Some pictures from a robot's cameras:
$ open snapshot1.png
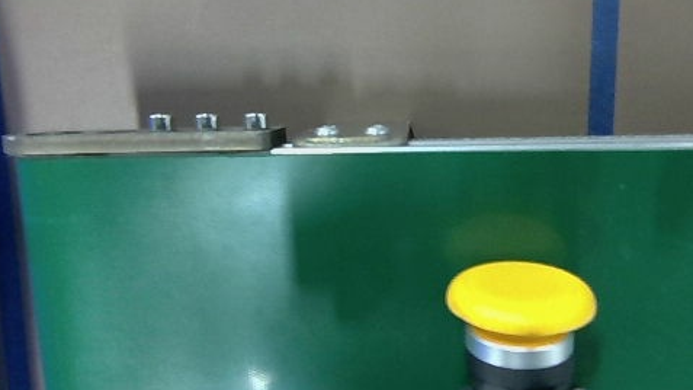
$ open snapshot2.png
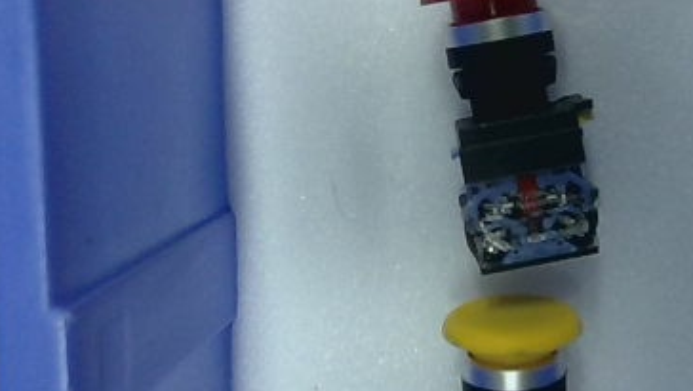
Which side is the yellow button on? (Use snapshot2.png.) Right.
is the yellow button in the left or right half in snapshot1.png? Right.
